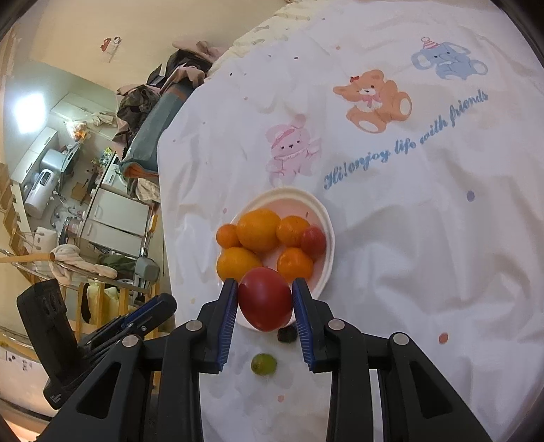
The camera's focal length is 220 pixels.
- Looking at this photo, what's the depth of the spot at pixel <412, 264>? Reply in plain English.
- About 17.2 cm.
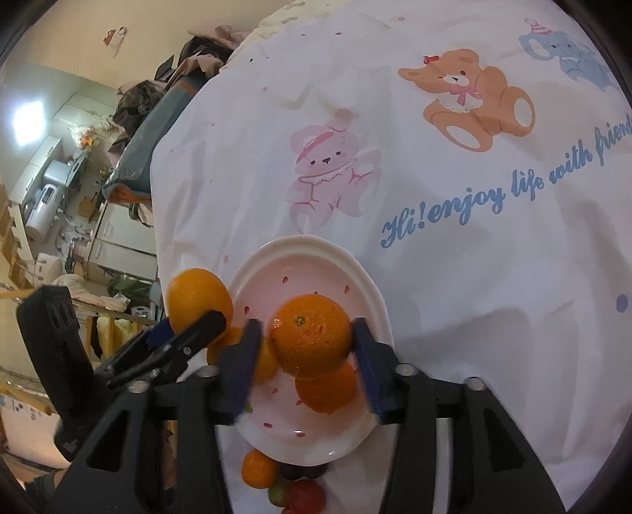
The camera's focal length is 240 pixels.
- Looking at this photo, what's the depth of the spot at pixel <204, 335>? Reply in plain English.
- About 15.2 cm.
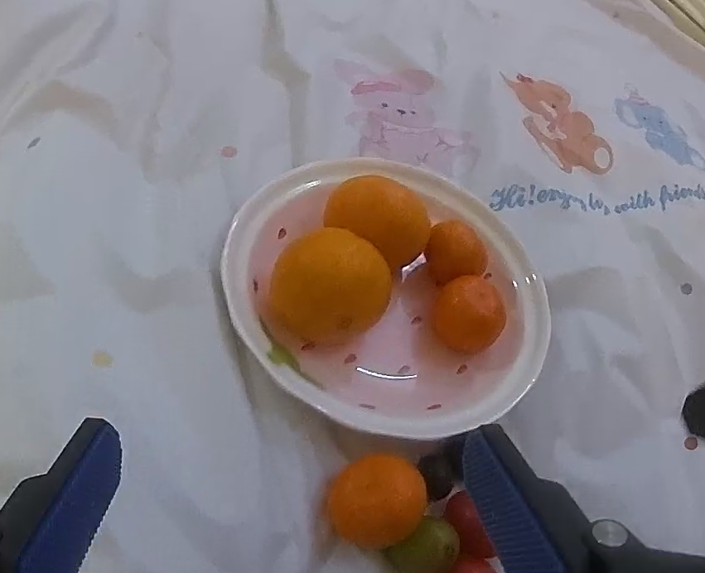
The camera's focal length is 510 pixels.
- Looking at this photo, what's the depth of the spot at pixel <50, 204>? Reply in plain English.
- About 26.8 cm.
